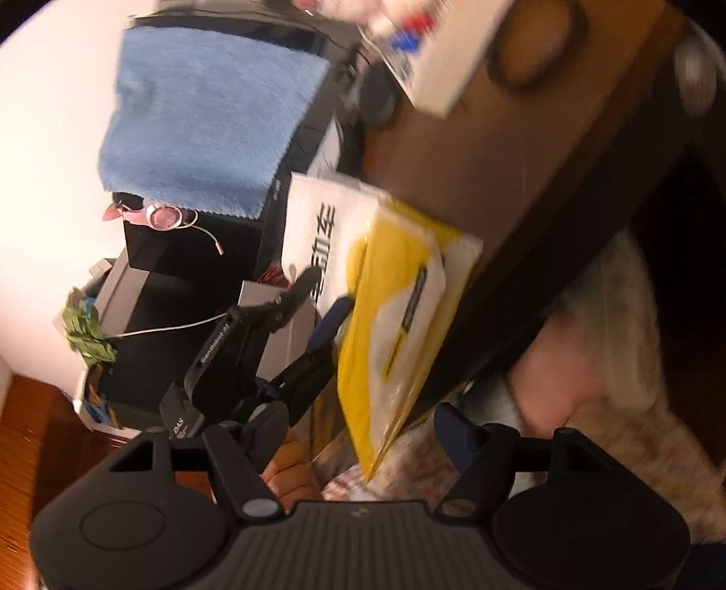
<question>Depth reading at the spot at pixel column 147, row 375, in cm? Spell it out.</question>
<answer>Sixty-one centimetres.</answer>
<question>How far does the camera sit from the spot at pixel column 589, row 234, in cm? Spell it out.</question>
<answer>Ten centimetres.</answer>
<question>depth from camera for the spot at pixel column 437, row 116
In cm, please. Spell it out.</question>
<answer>Eighteen centimetres.</answer>
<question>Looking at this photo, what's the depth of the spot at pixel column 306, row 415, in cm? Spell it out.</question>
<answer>Forty centimetres.</answer>
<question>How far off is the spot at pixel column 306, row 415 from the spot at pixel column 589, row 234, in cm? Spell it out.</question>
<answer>Thirty-seven centimetres.</answer>
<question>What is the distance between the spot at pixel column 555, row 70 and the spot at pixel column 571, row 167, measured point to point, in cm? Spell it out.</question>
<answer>Five centimetres.</answer>
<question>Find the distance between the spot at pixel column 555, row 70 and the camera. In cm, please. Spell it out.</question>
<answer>Eight centimetres.</answer>
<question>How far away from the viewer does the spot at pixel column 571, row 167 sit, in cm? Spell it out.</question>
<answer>Eight centimetres.</answer>
